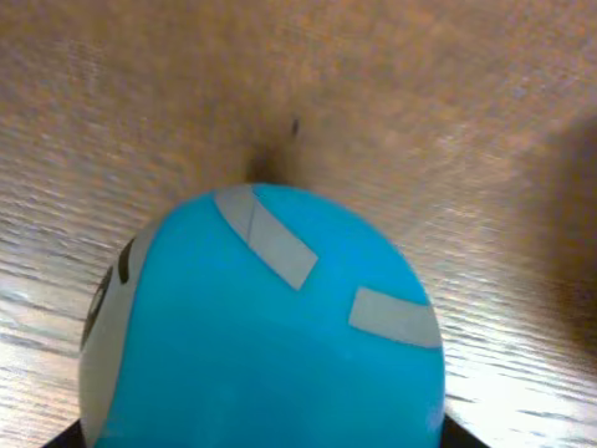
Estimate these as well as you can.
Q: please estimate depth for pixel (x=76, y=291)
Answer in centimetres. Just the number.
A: 10.2
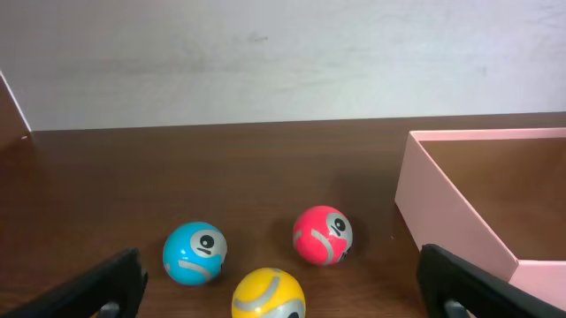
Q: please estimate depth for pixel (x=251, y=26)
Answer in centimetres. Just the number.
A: 52.8
